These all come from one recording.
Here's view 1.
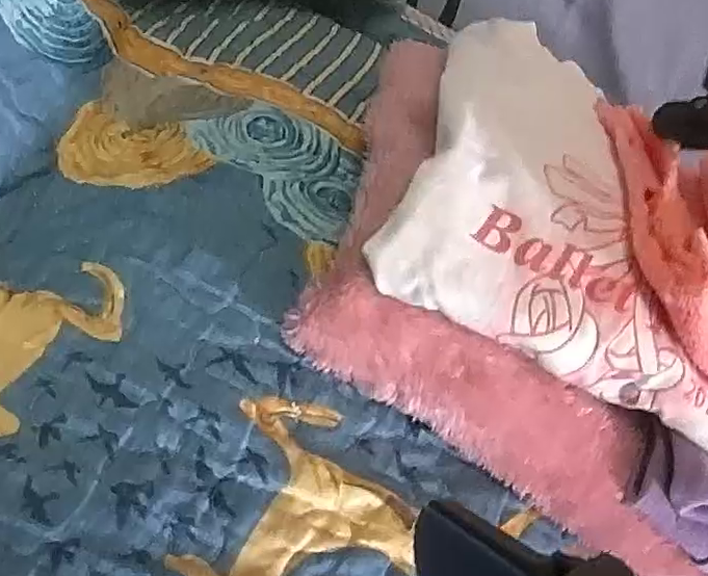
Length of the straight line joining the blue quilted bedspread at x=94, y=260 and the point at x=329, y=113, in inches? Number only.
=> 6.5
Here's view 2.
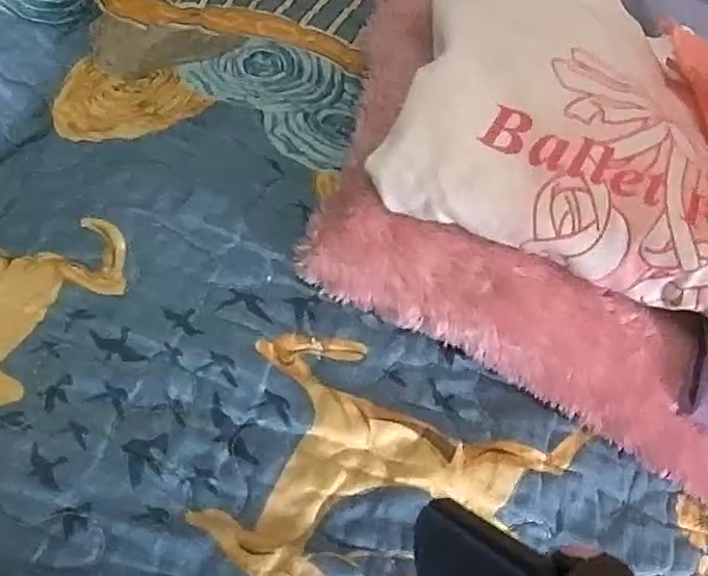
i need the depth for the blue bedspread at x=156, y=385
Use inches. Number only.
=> 10.1
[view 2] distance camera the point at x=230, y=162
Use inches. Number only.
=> 12.9
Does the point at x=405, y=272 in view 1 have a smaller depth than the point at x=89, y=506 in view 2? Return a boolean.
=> False
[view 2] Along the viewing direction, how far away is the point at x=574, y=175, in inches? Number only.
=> 10.7
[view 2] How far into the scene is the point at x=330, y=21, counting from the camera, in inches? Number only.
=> 16.2
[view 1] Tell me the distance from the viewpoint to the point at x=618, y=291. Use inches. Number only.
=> 11.9
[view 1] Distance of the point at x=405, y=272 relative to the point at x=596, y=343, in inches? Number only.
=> 3.2
